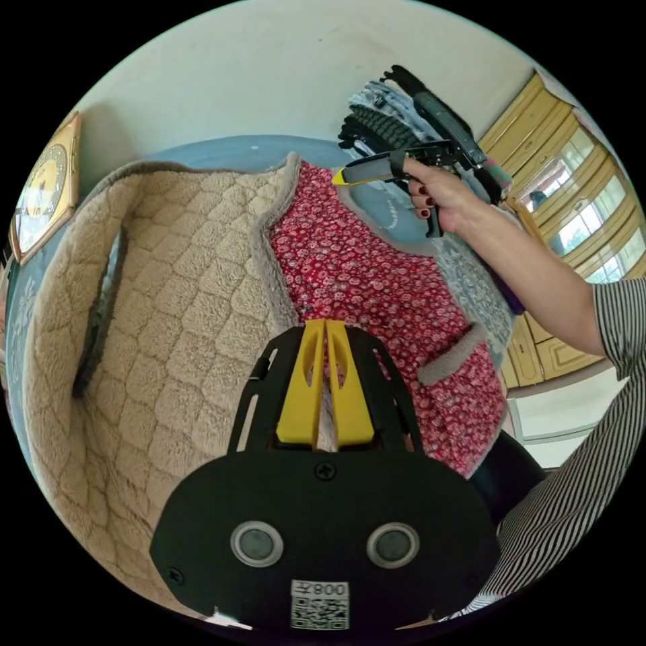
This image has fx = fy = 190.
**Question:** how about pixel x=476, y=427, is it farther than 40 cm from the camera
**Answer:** No.

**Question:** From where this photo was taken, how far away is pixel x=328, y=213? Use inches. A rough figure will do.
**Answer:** Somewhere near 13 in.

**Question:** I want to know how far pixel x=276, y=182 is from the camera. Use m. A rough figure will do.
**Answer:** Looks like 0.33 m.

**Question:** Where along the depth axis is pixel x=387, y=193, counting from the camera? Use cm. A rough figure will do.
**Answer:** 52 cm from the camera.

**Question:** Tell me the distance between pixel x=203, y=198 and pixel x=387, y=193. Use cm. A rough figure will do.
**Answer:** Looks like 55 cm.

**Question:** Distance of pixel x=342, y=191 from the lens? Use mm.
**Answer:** The camera is 362 mm from pixel x=342, y=191.

